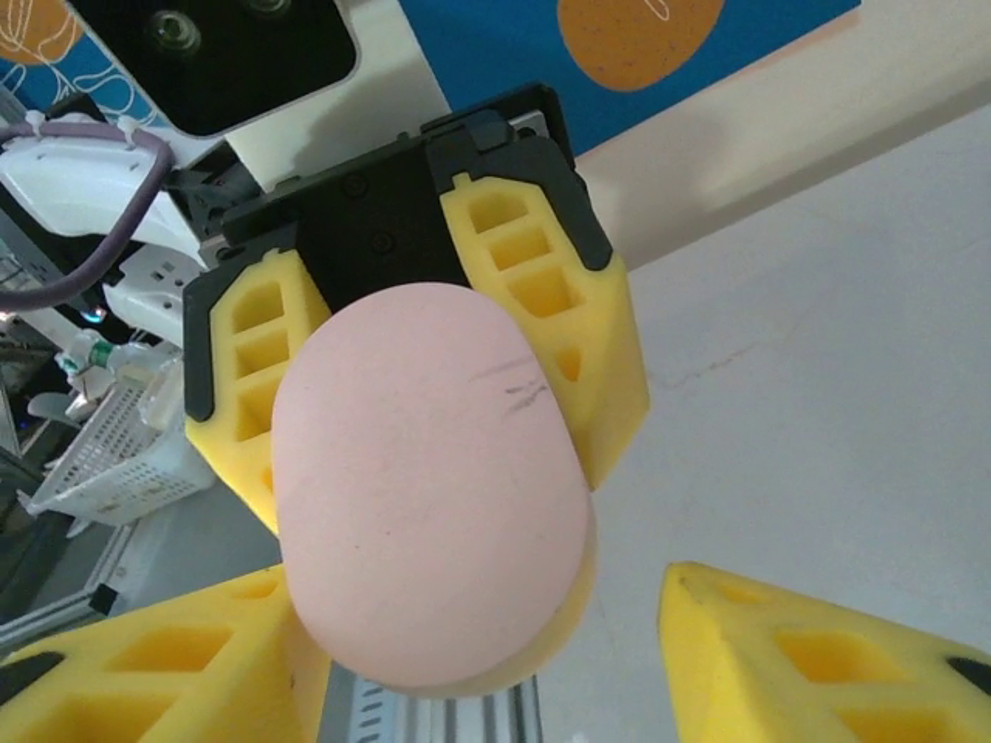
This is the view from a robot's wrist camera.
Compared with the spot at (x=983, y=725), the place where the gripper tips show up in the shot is higher.
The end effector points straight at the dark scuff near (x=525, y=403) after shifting 3 millimeters right and 33 millimeters up.
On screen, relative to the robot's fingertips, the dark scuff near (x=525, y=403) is higher.
